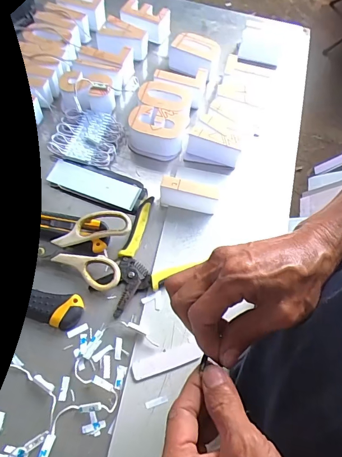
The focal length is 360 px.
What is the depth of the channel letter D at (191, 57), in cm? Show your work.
Opposite edges: (168, 54), (220, 54)
True size ≈ 9.5 cm
Size in pixels = 220 - 168 = 52 px
Distance = focal length * true size / size in pixels = 360 * 9.5 / 52 = 65.8 cm
